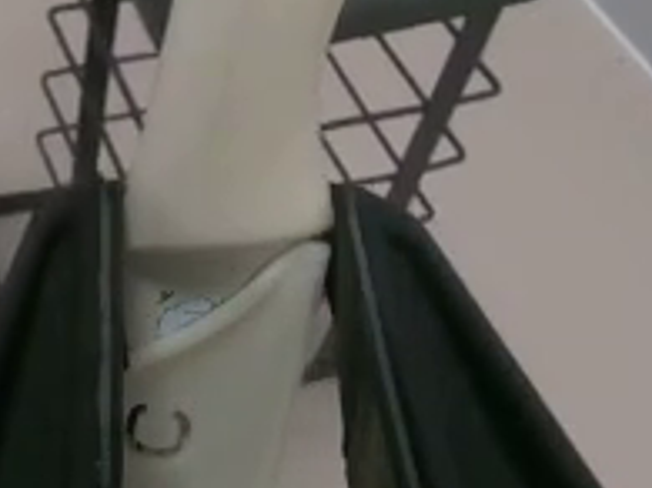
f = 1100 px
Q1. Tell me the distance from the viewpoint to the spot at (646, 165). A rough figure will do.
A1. roughly 705 millimeters

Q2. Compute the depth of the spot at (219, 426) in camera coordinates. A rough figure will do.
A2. roughly 107 millimeters

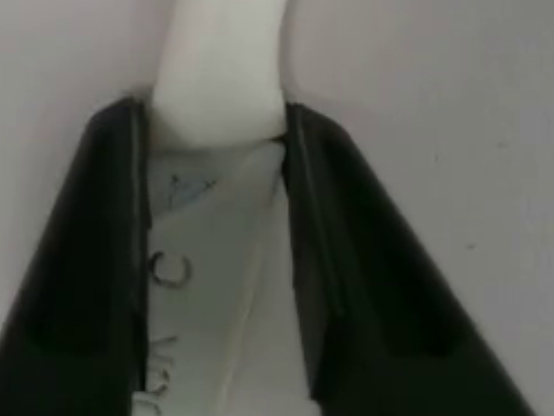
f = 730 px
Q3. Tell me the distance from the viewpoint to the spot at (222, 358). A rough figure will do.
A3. roughly 123 millimeters

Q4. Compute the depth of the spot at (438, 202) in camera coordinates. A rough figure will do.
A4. roughly 130 millimeters

